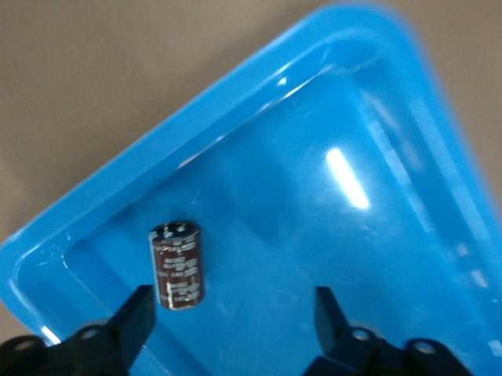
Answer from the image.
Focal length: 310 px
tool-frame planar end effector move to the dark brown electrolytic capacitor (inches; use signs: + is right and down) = (-1.2, -0.8)
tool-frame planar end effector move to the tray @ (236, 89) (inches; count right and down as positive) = (+0.1, -4.4)
